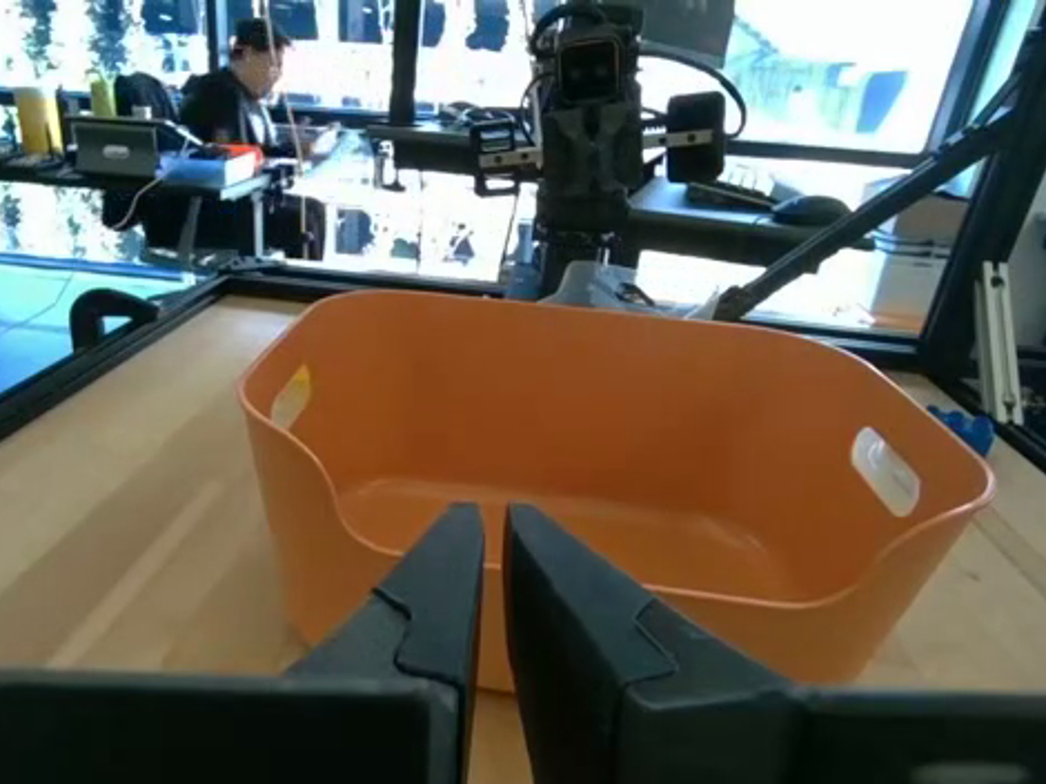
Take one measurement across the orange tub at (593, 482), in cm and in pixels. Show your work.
True size ≈ 25.4 cm
Edge pixels: (260, 474), (955, 538)
Size in pixels = sqrt((955 - 260)^2 + (538 - 474)^2) = 698 px
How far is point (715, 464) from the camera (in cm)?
41.3
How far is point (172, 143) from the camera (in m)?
2.06
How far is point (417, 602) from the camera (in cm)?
7.1
